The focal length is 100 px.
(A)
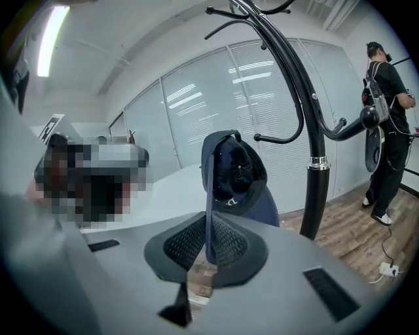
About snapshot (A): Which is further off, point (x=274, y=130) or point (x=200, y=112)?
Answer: Point (x=200, y=112).
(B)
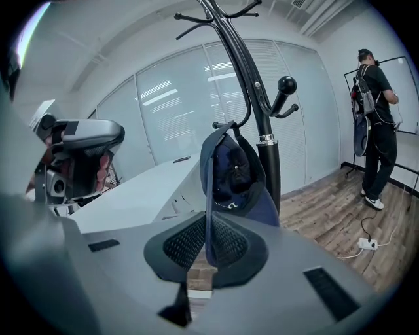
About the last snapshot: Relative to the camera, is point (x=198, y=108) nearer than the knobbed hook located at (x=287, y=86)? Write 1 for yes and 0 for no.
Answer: 0
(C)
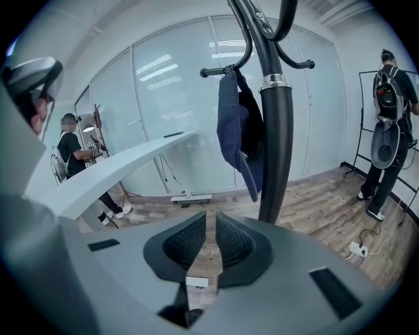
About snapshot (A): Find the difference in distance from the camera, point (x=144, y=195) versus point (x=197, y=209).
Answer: 224 mm.
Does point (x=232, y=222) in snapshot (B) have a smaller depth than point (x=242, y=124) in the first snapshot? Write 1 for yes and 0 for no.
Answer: 1
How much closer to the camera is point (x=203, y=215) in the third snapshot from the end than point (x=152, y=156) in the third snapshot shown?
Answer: 124 mm.
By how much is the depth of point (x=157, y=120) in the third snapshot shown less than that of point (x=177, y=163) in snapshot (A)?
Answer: 328 mm.
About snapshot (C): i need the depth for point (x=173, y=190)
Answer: 1357 mm.
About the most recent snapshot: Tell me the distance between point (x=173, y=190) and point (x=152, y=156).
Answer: 1259 mm.
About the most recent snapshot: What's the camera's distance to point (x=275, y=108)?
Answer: 111 mm.
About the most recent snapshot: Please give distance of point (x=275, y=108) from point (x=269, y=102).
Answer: 13 mm.
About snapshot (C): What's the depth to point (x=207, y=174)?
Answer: 1251 mm.
